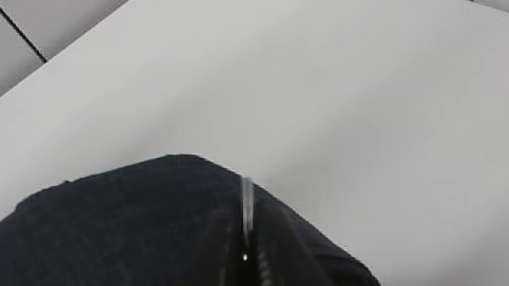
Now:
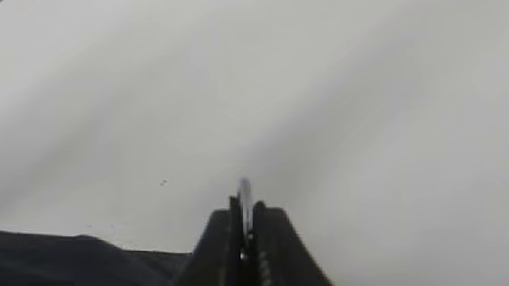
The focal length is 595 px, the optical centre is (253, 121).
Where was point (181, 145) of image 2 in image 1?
[256, 181]
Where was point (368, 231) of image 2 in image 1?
[447, 278]
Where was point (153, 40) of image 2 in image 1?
[228, 77]
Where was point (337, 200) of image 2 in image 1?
[414, 244]
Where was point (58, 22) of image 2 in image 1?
[137, 56]
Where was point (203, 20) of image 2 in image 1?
[277, 58]
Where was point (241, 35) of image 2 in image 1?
[315, 75]
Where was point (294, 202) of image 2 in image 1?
[370, 244]
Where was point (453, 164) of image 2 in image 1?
out of view
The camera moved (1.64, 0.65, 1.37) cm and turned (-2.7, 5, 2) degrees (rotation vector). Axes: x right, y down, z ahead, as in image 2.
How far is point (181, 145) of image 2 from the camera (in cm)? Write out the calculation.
In image 1: (256, 181)
Lens distortion: small
Corrected for the turn = (256, 181) rotated by (2.7, -5, -2) degrees = (206, 154)
Parallax in x = 206 - 181 = 25 px
Pixels from centre = 206 - 253 = -47 px
Depth = (focal length * move right - pixels from centre * move ahead) / parallax = (595 * 1.64 - (-47) * 1.37) / 25 = (975.8 - (-64.39)) / 25 = 1040.19 / 25 = 41.6 cm
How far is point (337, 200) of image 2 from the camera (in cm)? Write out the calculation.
In image 1: (414, 244)
Lens distortion: small
Corrected for the turn = (414, 244) rotated by (2.7, -5, -2) degrees = (362, 208)
Parallax in x = 362 - 337 = 25 px
Pixels from centre = 362 - 253 = 109 px
Depth = (focal length * move right - pixels from centre * move ahead) / parallax = (595 * 1.64 - 109 * 1.37) / 25 = (975.8 - 149.33) / 25 = 826.47 / 25 = 33.1 cm
